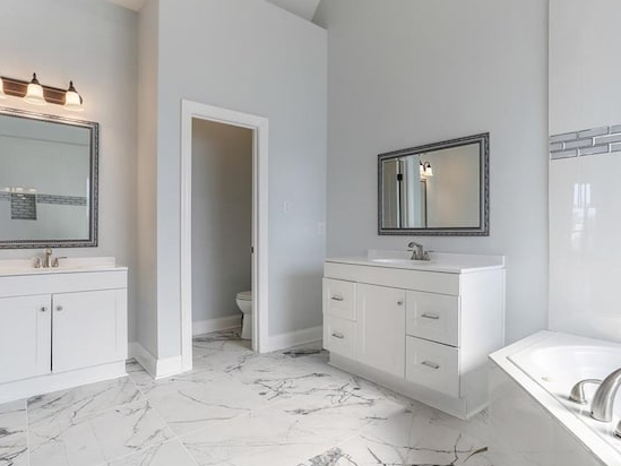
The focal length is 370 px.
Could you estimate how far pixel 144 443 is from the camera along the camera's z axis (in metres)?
1.84

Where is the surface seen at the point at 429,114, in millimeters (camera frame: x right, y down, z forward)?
(886, -878, 2736)

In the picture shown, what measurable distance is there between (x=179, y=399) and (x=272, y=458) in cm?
90

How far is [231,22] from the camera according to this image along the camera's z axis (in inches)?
121

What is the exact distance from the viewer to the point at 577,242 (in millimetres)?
1962

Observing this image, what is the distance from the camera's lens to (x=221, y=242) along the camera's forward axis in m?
4.12

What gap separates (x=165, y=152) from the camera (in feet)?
9.16

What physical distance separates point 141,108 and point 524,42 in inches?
111

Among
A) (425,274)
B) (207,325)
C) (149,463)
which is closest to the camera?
(149,463)

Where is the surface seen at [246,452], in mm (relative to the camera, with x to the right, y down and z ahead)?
(-294, 1015, 1741)

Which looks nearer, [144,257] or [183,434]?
[183,434]

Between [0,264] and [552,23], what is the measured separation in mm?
3800

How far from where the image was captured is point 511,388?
1.43 metres

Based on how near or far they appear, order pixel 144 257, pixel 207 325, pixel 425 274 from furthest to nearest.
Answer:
1. pixel 207 325
2. pixel 144 257
3. pixel 425 274

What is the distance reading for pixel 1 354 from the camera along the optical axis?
2348 mm

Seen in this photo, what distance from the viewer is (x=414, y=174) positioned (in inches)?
112

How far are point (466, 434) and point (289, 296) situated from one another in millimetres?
1908

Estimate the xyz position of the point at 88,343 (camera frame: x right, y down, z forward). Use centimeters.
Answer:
(-150, 75, 262)

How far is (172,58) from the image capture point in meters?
2.80

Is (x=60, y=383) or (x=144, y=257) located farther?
(x=144, y=257)

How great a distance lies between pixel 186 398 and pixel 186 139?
180 cm

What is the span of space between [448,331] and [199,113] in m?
2.36
